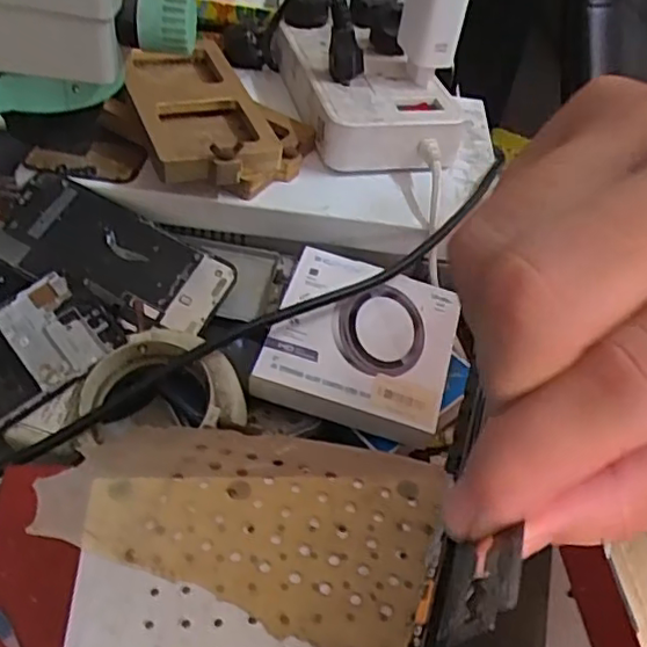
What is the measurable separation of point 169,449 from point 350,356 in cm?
15.5

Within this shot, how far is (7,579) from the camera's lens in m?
0.26

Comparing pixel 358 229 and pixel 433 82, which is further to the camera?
pixel 433 82

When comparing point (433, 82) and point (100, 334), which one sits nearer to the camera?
point (100, 334)

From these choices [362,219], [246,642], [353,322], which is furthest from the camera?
[362,219]

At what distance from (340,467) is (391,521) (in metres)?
0.03

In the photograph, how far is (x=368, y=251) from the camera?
1.545 feet

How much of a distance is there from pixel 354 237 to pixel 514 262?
1.133 feet

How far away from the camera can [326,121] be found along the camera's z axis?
18.67 inches

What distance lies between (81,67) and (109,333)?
13.6 cm

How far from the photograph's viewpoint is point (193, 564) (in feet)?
0.72

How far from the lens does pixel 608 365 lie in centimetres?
12.0

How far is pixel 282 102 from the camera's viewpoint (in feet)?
1.93

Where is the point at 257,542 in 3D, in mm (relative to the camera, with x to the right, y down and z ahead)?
(-22, 72, 227)

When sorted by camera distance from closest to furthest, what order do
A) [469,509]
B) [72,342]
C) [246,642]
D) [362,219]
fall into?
[469,509] → [246,642] → [72,342] → [362,219]

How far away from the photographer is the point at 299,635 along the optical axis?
0.21m

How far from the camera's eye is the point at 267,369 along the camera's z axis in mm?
379

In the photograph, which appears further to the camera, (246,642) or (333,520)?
(333,520)

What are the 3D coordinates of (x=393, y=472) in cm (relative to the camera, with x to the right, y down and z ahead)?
(2.6, 5.5, 25.1)

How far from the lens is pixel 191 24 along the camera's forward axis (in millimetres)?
336

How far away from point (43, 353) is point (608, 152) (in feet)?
1.04

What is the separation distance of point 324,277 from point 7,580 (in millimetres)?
239

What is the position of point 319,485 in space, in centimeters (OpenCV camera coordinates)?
(-0.1, 5.8, 24.4)
